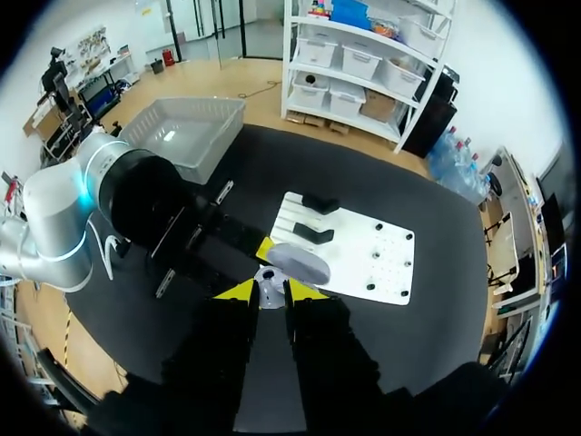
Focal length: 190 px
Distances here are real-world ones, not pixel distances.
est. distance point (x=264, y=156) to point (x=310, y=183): 12.3 centimetres
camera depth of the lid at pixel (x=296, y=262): 12.8 centimetres
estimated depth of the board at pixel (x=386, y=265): 31.1 centimetres
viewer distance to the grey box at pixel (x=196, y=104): 45.6 centimetres
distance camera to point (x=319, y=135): 158.2 centimetres
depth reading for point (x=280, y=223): 34.5 centimetres
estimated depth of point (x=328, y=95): 142.6 centimetres
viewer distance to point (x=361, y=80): 109.0 centimetres
